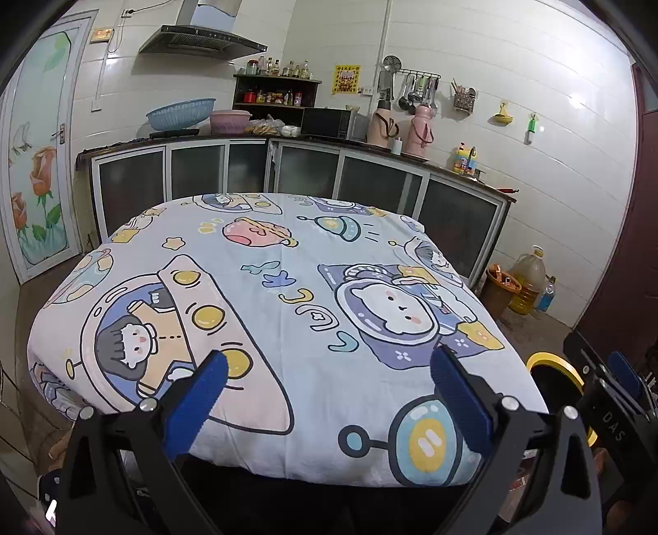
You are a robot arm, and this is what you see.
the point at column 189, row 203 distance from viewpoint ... 62.8 cm
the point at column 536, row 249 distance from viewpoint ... 139.3 cm
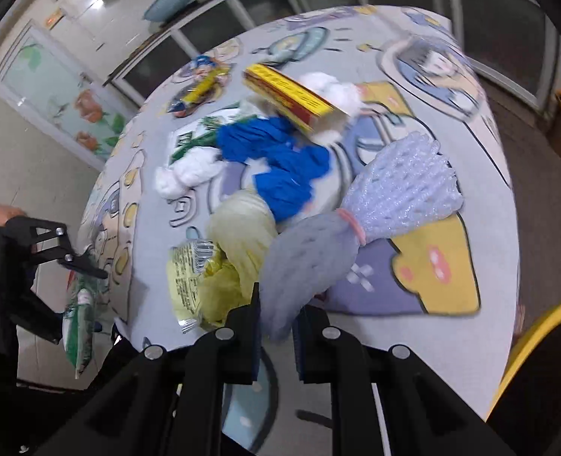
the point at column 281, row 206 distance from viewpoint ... 19.2 cm
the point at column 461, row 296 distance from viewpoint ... 11.9 cm
